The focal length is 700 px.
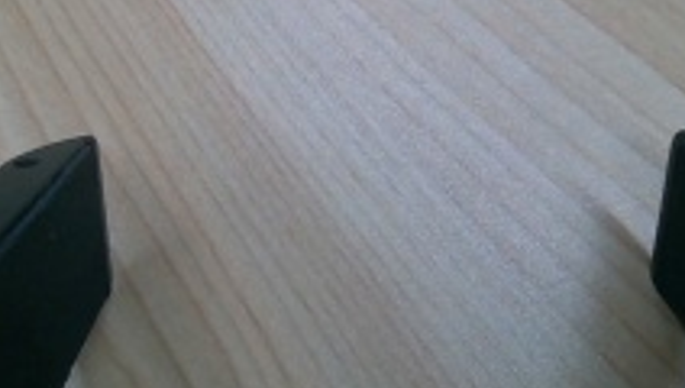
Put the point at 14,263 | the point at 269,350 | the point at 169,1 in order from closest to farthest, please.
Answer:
1. the point at 14,263
2. the point at 269,350
3. the point at 169,1

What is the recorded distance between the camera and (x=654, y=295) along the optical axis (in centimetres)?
10.4

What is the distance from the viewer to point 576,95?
11.7cm

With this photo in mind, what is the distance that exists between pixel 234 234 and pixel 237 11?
0.136ft

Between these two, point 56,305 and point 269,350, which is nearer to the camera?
point 56,305

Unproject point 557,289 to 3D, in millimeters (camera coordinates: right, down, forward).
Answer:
(31, 13, 104)

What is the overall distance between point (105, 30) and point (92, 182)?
0.155 ft

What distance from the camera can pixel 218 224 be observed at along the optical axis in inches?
4.18

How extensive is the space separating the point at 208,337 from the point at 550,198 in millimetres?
55

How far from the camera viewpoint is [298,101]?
0.12 metres

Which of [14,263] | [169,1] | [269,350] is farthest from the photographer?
[169,1]

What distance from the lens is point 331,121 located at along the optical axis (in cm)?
11.4

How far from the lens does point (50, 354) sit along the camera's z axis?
0.07m

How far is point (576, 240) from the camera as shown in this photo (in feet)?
0.35

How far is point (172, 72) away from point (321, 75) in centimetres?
2.5

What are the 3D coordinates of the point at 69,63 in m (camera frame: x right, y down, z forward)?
(-0.047, -0.022, 0.117)

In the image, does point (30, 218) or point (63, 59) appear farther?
point (63, 59)

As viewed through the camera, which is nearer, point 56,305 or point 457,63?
point 56,305

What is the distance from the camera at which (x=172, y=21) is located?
121 millimetres

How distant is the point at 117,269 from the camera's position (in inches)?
4.05

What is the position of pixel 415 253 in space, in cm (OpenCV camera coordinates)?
(1.1, 0.9, 10.5)

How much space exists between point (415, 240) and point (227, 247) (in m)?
0.03

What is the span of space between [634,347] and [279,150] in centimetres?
5.9
